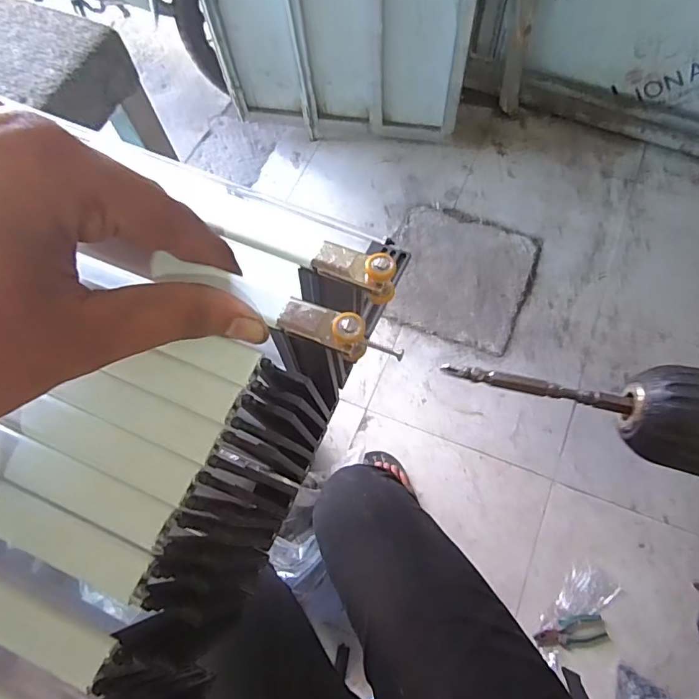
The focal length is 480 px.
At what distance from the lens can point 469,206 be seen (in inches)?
58.49

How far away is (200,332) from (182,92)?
213.0cm

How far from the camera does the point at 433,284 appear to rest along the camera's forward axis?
139.5 cm

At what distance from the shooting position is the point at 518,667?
489 mm

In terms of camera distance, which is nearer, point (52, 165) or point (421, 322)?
point (52, 165)

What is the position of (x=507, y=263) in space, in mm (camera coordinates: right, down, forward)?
(464, -245, 1389)

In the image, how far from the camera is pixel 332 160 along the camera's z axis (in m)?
1.632

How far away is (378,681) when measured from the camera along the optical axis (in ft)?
1.759

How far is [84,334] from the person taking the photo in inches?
6.49

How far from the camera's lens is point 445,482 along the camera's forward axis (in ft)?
3.761

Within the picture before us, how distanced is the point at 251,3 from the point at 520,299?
3.455ft

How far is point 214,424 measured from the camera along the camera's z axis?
0.186 meters

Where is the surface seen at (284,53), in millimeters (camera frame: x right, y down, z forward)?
(-176, -834, 1447)

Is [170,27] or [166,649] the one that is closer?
[166,649]

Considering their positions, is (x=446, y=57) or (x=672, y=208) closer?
(x=446, y=57)

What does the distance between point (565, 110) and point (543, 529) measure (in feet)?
4.255

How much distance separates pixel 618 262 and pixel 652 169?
396mm

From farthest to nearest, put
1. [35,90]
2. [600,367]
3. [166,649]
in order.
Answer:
1. [600,367]
2. [35,90]
3. [166,649]

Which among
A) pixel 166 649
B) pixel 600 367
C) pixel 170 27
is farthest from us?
pixel 170 27

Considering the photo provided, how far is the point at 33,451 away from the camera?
187 mm

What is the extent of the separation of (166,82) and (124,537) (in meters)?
2.256

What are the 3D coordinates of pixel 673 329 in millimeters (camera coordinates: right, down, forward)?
(884, -51, 1256)

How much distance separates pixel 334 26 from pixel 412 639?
4.706ft
